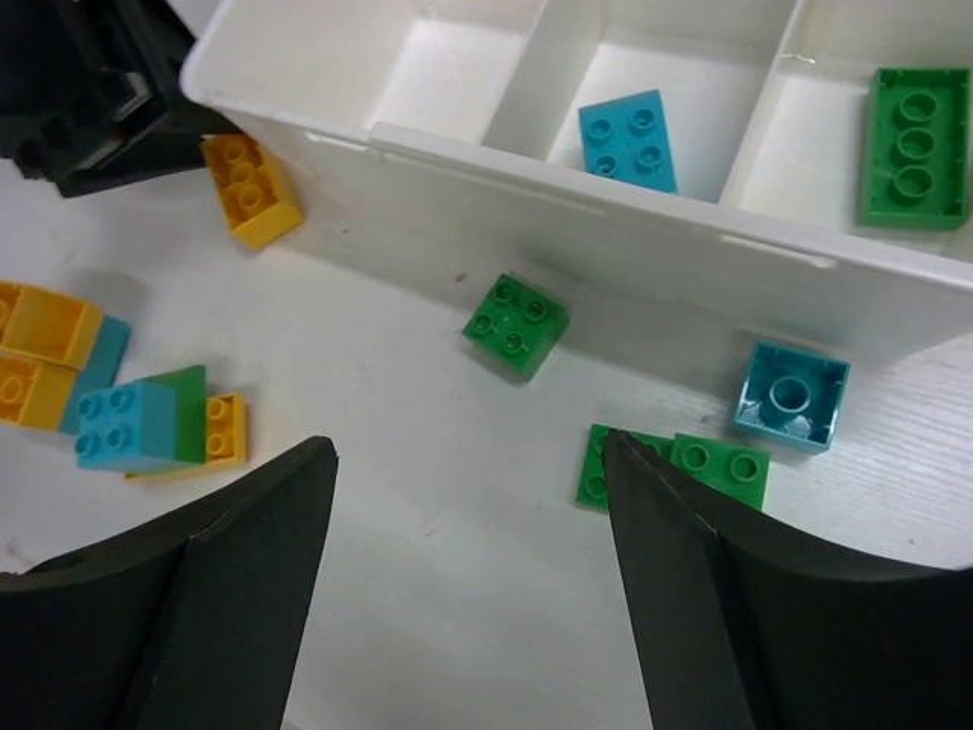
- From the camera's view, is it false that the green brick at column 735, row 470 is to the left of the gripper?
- Yes.
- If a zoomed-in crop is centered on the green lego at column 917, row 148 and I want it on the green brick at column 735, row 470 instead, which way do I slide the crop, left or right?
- Left.
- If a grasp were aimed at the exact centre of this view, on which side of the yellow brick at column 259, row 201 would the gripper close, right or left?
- Right.
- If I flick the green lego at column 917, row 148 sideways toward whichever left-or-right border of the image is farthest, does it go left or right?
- Left.
